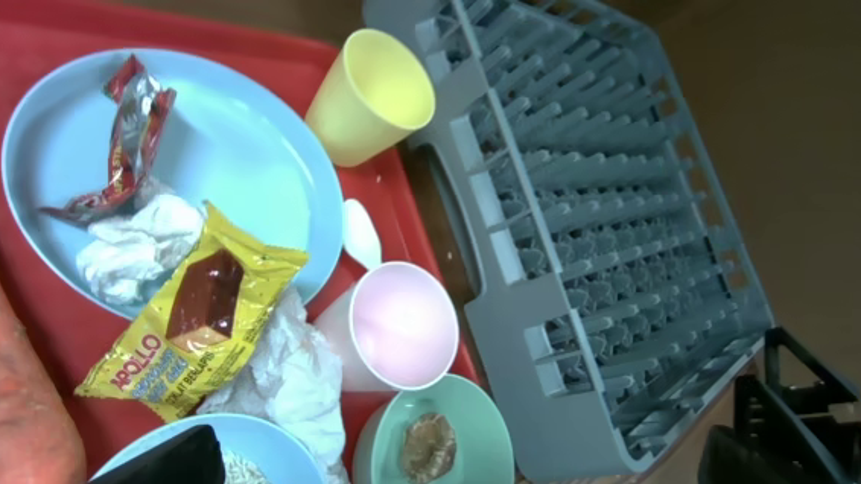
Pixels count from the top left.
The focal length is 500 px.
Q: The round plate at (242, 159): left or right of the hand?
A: left
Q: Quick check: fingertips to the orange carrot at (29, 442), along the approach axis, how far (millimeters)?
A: 79 millimeters
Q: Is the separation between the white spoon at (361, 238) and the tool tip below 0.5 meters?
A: yep
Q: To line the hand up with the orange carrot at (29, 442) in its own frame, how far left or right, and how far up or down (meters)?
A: left 0.178 meters, down 0.077 meters
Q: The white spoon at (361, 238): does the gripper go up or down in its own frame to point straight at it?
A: down
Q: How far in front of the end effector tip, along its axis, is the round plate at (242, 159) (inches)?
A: 10.5 inches
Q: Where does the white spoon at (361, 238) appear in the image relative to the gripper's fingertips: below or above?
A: above
